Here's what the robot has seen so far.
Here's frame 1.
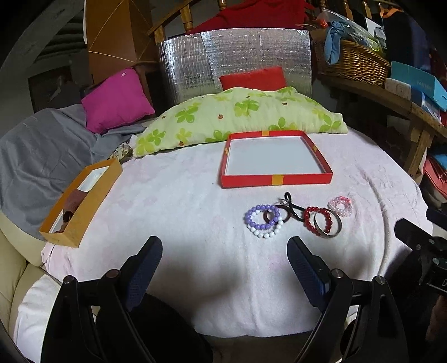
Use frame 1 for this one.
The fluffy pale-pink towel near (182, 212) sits 35.9 centimeters from the camera.
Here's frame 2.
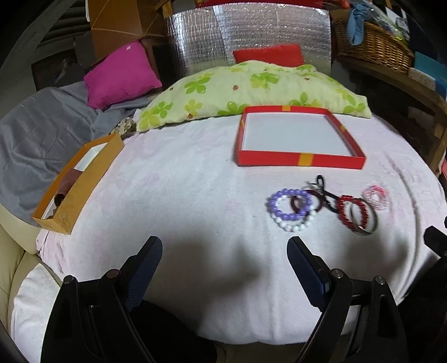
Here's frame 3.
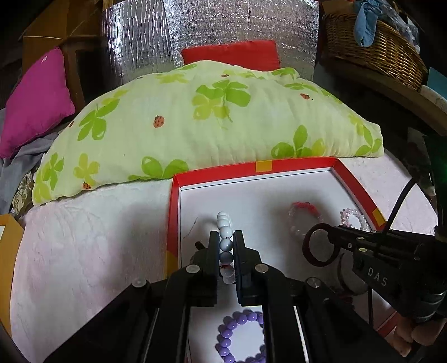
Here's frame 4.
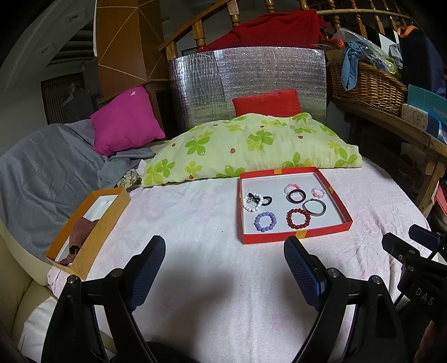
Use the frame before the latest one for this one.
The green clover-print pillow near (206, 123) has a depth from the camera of 23.5 centimeters.
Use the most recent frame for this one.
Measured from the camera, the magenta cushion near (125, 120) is 72.5 centimeters away.
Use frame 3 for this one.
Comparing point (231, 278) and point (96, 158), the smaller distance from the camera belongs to point (231, 278).
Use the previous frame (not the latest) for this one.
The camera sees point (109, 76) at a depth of 55.5 centimeters.
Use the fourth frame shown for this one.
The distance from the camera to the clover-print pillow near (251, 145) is 57.9 centimeters.
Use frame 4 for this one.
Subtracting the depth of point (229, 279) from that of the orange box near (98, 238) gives 9.9 centimeters.
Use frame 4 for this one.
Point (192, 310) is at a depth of 25.3 centimeters.
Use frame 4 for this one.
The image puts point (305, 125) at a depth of 67.9 centimeters.
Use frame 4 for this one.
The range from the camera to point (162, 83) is 90.2 centimeters.
